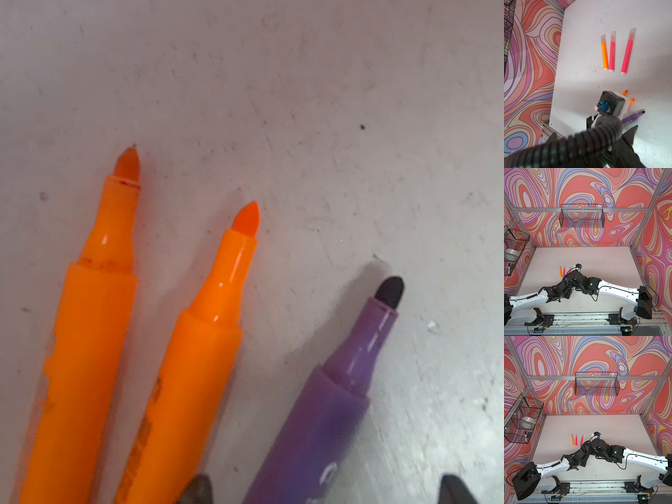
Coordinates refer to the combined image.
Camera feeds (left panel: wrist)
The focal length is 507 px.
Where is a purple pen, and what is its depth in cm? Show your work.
Pixel: (300, 466)
Endpoints: (264, 459), (327, 492)
Size in pixels = sqrt((327 - 264)^2 + (492 - 459)^2) = 71 px
True size: about 1.5 cm
Depth = focal length * true size / size in pixels = 507 * 1.5 / 71 = 10.7 cm
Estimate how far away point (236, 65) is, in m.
0.125
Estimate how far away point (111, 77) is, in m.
0.122
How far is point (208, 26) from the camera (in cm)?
12.5
